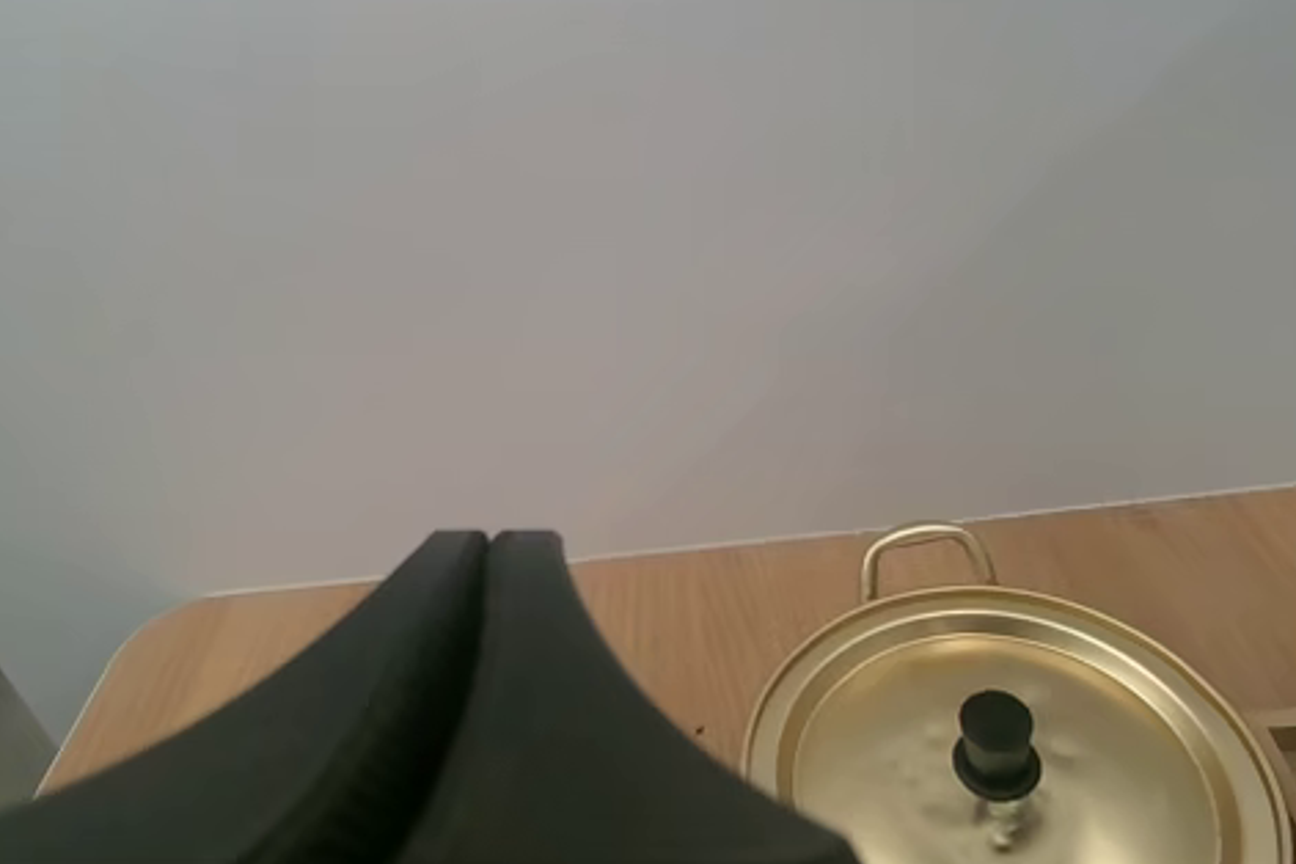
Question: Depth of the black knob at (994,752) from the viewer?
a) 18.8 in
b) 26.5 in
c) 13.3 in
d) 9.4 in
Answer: c) 13.3 in

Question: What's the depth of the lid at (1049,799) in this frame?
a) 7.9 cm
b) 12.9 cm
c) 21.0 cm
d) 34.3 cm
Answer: d) 34.3 cm

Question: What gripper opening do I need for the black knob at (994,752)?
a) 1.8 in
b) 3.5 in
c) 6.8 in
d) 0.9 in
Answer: d) 0.9 in

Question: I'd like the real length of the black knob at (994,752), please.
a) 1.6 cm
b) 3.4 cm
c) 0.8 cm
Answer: b) 3.4 cm

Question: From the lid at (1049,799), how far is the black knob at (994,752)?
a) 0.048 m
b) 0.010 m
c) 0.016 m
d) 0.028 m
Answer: d) 0.028 m

